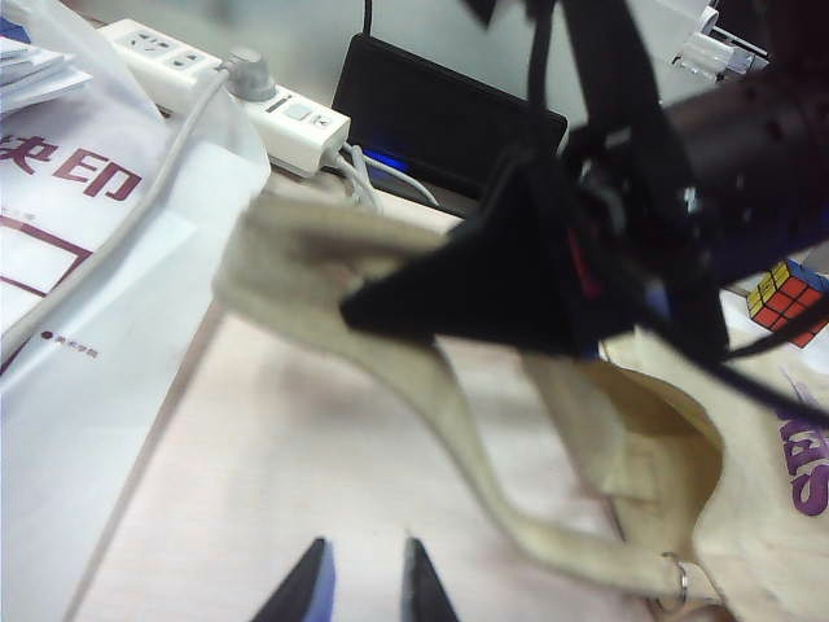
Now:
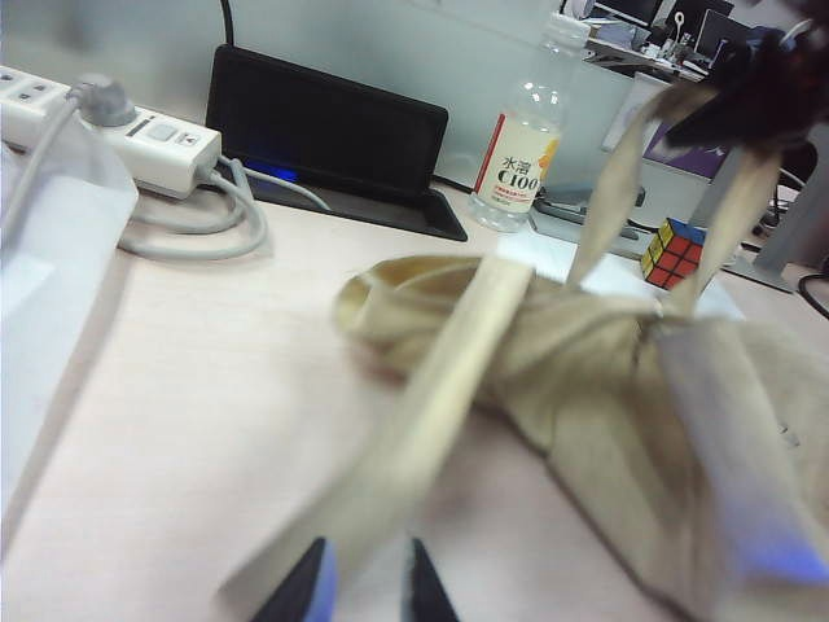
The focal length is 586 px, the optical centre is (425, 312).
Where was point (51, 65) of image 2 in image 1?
[201, 36]
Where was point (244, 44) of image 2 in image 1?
[379, 35]
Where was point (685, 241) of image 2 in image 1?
[801, 284]
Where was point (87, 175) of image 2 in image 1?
[228, 144]
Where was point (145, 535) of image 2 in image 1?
[255, 492]
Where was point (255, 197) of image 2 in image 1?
[372, 185]
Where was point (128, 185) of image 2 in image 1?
[263, 159]
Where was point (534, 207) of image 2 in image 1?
hidden
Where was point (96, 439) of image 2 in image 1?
[218, 394]
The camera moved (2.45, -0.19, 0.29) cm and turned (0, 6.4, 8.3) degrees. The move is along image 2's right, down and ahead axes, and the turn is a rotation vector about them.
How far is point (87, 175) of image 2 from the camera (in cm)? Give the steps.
Match in image 1: (228, 144)
Lens distortion: small
Corrected for the turn = (228, 144) rotated by (0, -6.4, -8.3) degrees = (128, 172)
Shift in x = 128 - 87 = 41 px
Pixels from centre = 128 - 425 = -297 px
Depth = (focal length * move right - pixels from centre * move ahead) / shift = (586 * 2.45 - (-297) * 0.29) / 41 = (1435.7 - (-86.13)) / 41 = 1521.83 / 41 = 37.1 cm
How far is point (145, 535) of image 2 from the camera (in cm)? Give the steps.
Match in image 1: (255, 492)
Lens distortion: small
Corrected for the turn = (255, 492) rotated by (0, -6.4, -8.3) degrees = (211, 527)
Shift in x = 211 - 145 = 66 px
Pixels from centre = 211 - 425 = -214 px
Depth = (focal length * move right - pixels from centre * move ahead) / shift = (586 * 2.45 - (-214) * 0.29) / 66 = (1435.7 - (-62.06)) / 66 = 1497.76 / 66 = 22.7 cm
